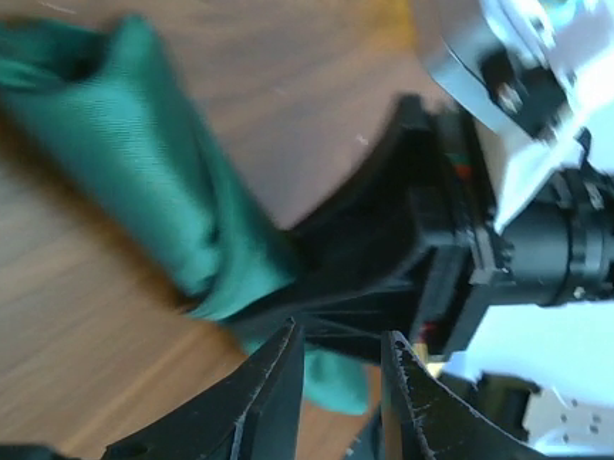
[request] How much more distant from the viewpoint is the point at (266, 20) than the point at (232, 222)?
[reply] approx. 2.1 inches
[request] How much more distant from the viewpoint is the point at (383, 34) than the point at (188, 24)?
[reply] approx. 5.7 inches
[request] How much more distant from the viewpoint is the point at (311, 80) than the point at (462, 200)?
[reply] approx. 4.6 inches
